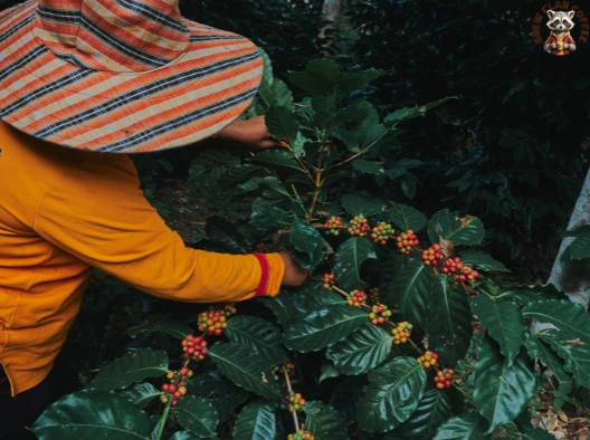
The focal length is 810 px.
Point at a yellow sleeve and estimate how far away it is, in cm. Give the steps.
Location: (141, 239)
Opposite edges: (45, 190), (273, 295)
Span in pixels = √((273 - 45)² + (295 - 190)²) = 251 px
Actual span ≈ 48.0 cm
Depth = focal length · actual span / span in pixels = 810 · 48.0 / 251 = 154.9 cm
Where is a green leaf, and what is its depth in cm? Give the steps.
Location: (502, 384)
Opposite edges: (488, 336), (506, 422)
Span in pixels = √((506 - 488)² + (422 - 336)²) = 88 px
Actual span ≈ 15.9 cm
Depth = focal length · actual span / span in pixels = 810 · 15.9 / 88 = 146.4 cm
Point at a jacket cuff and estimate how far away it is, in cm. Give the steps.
Location: (269, 274)
Opposite edges: (267, 295), (272, 254)
Span in pixels = √((272 - 267)² + (295 - 254)²) = 41 px
Actual span ≈ 8.8 cm
Depth = focal length · actual span / span in pixels = 810 · 8.8 / 41 = 173.9 cm
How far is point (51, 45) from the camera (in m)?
1.519
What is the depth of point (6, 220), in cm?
156.5
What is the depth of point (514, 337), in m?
1.481
